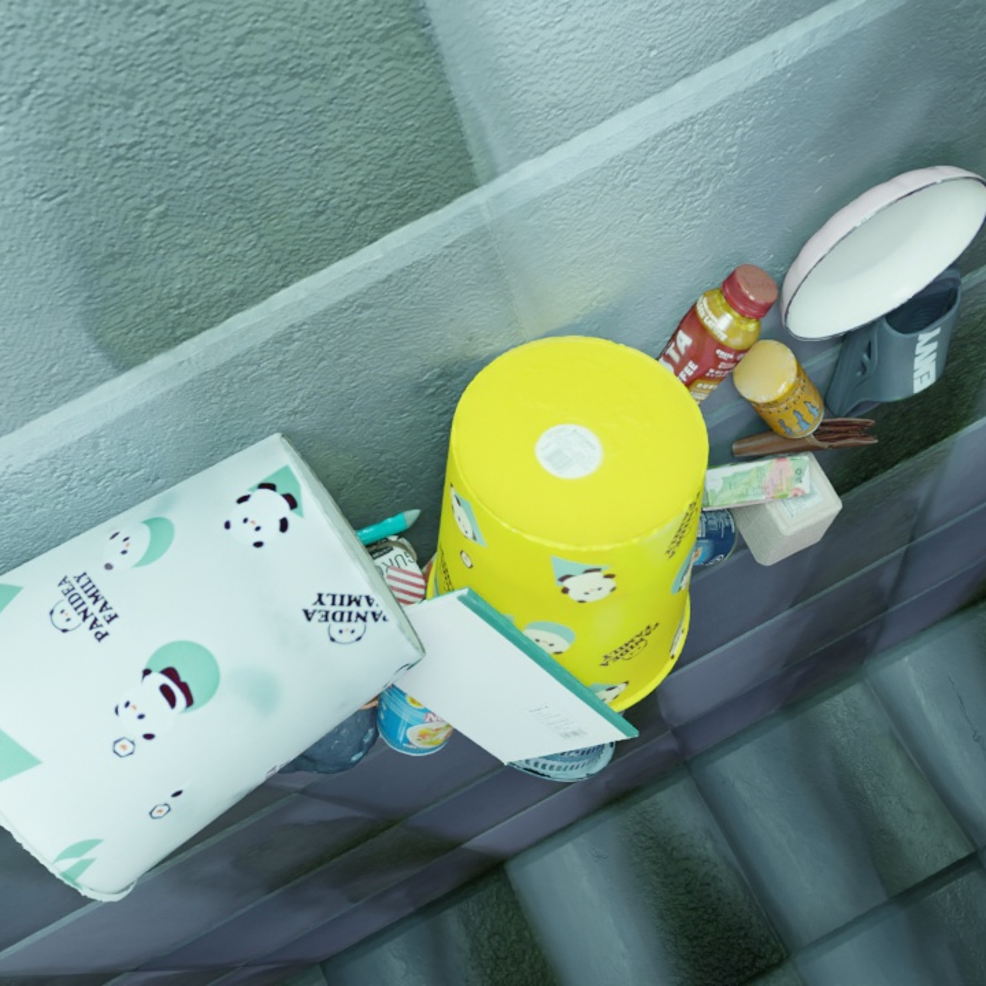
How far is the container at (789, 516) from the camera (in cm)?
141.4
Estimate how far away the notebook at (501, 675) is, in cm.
98.6
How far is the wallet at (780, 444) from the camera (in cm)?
130.8
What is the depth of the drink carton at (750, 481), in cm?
131.3
